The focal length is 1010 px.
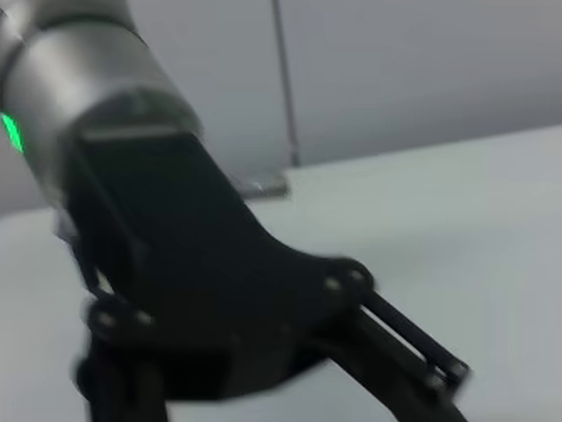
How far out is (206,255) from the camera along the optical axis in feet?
0.99

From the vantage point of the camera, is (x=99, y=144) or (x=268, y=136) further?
(x=268, y=136)

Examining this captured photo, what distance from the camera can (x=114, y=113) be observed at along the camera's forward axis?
0.34 meters

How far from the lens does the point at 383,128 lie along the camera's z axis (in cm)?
78.4

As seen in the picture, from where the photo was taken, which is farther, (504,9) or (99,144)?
(504,9)

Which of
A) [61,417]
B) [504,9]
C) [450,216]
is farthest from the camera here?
[504,9]

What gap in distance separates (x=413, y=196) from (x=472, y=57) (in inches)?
5.96

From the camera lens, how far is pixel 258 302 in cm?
29.6

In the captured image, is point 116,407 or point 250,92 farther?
point 250,92

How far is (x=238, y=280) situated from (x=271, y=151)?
0.49 metres

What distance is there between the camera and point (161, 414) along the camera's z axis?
28.0 cm

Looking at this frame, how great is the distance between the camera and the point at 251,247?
310 millimetres

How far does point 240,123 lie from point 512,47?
211 mm

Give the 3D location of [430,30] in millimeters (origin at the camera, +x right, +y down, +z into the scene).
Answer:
(110, -131, 753)

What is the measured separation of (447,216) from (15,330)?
0.27 m

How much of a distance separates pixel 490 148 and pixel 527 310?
22.2 cm

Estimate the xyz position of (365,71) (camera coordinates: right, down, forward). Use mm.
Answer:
(63, -104, 764)

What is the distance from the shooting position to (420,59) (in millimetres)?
762

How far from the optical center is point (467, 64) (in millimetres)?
767

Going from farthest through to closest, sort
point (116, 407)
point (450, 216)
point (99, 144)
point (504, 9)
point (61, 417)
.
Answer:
1. point (504, 9)
2. point (450, 216)
3. point (61, 417)
4. point (99, 144)
5. point (116, 407)

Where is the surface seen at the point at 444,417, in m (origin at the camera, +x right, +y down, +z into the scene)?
(0.051, 0.064, 0.311)

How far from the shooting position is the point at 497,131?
31.18 inches
